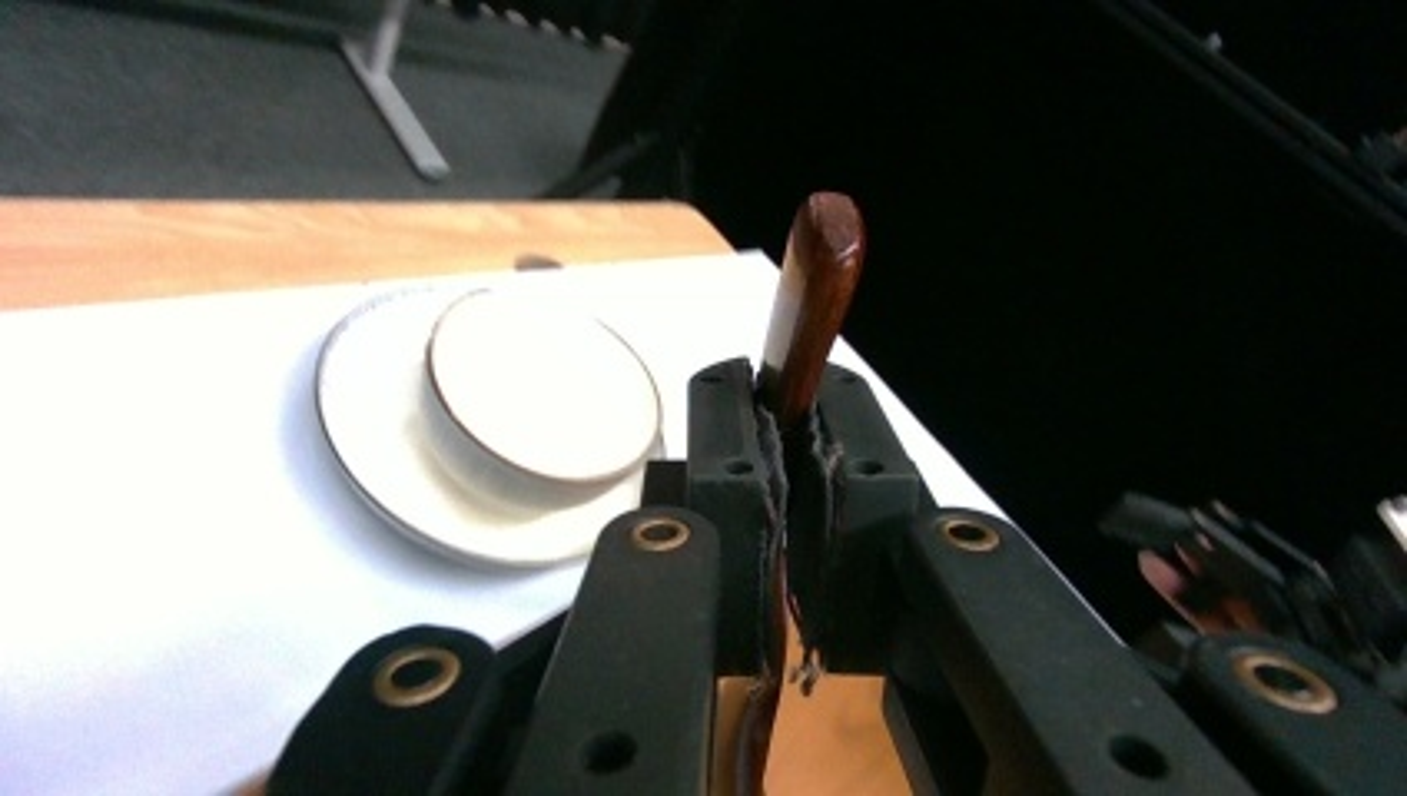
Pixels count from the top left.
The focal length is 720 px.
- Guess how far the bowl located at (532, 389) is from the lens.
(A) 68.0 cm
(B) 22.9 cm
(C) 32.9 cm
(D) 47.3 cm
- C
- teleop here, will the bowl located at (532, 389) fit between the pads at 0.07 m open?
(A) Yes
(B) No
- B
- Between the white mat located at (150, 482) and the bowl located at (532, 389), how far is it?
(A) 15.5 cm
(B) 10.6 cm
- A
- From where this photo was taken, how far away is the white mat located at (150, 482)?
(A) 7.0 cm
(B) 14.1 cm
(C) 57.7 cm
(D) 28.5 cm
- D
